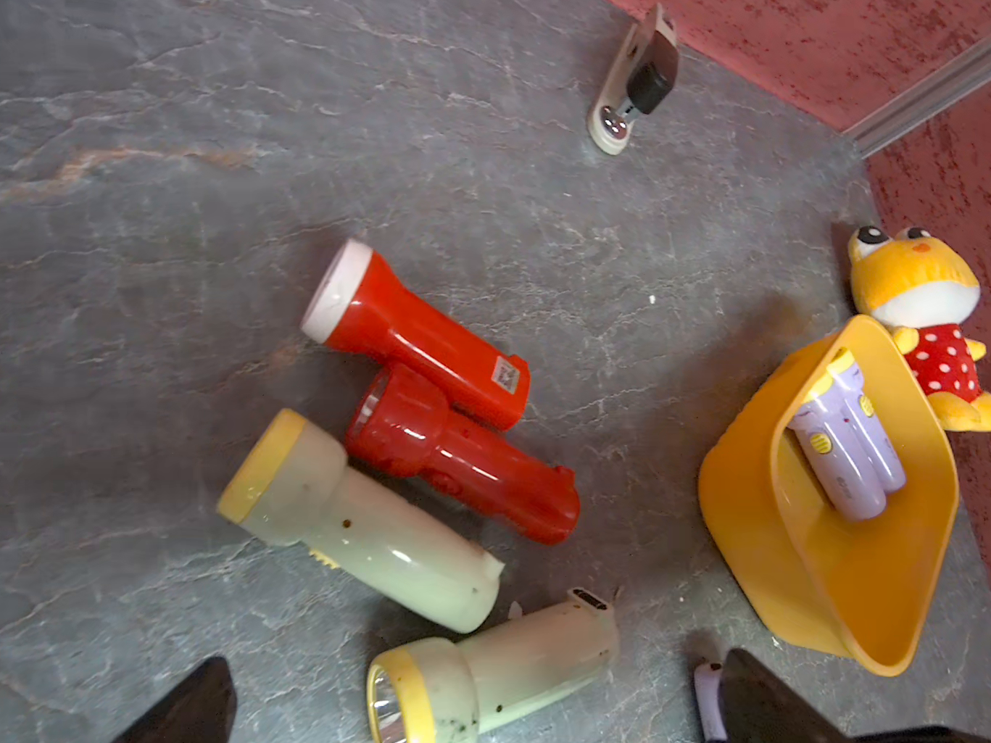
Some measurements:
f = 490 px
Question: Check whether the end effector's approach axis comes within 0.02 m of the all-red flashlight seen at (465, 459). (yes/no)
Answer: no

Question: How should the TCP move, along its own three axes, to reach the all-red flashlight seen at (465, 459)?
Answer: left: 0.005 m / down: 0.037 m / forward: 0.128 m

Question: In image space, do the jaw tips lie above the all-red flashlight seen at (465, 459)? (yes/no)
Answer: no

